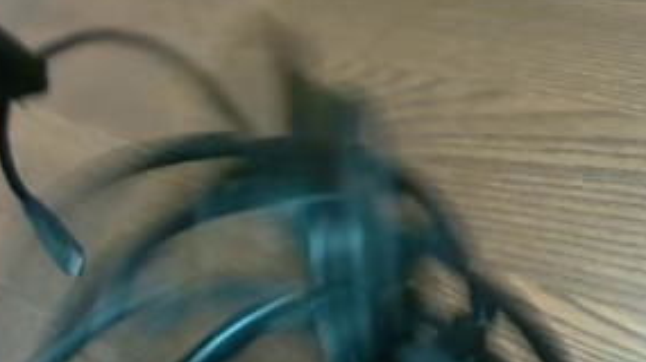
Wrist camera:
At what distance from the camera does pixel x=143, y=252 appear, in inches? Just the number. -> 24.9
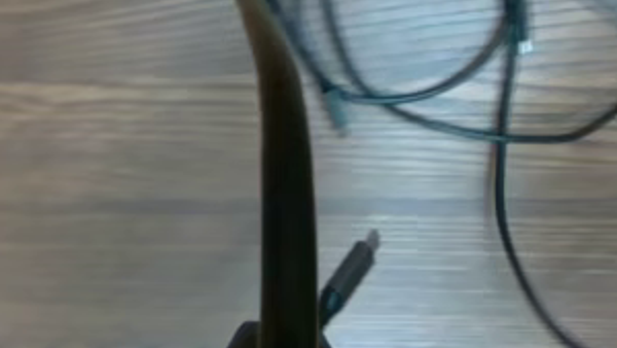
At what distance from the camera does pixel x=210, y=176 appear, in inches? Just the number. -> 15.6
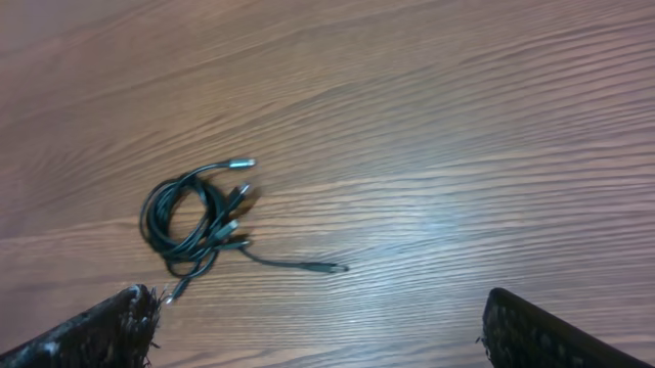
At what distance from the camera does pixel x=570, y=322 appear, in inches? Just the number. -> 10.5
